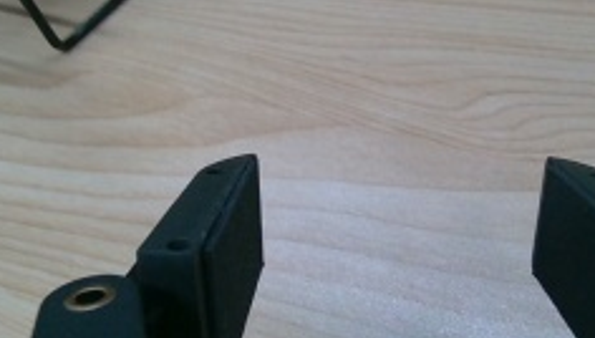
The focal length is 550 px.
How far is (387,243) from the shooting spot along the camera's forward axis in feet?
0.481

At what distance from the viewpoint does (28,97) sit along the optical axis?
22.1 centimetres

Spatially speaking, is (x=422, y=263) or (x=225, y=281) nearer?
(x=225, y=281)

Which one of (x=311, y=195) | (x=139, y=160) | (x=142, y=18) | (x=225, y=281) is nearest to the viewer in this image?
(x=225, y=281)

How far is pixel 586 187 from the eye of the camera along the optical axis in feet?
0.283

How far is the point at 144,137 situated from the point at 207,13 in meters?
0.068

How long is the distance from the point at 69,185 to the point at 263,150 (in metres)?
0.065

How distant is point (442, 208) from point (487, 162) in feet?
0.069

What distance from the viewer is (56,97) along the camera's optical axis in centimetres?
21.7

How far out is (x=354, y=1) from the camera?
218 millimetres

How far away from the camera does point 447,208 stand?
14.9 cm

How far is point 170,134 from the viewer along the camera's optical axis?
7.52 inches

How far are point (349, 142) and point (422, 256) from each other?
0.152ft

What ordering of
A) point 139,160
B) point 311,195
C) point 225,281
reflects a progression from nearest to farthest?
point 225,281
point 311,195
point 139,160

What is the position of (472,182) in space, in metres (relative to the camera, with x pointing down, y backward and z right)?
(0.004, -0.152, 0.050)

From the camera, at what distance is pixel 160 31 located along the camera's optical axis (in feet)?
0.757

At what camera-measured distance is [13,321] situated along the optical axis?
0.157 m

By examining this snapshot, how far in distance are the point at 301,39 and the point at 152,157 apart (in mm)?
71

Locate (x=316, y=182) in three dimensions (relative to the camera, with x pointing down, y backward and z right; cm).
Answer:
(0.4, -16.4, 0.6)

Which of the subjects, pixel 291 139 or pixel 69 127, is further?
pixel 69 127

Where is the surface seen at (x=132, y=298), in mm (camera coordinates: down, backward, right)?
(16, -69, -20)

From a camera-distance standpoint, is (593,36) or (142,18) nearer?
(593,36)

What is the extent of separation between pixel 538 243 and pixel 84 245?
0.420 ft
